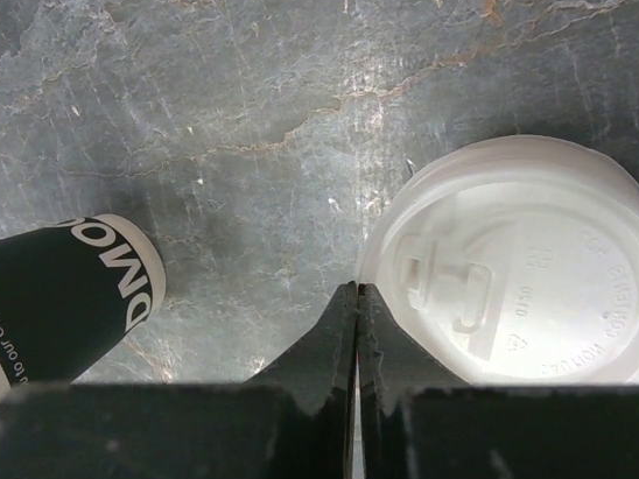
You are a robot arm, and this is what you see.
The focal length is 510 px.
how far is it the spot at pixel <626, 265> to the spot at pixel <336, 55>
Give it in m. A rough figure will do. 0.12
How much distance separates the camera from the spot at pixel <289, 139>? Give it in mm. 209
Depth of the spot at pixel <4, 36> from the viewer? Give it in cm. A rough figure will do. 27
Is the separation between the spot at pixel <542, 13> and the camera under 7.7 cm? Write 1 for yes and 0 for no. 0
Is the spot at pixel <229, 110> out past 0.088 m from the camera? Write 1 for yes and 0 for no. 1
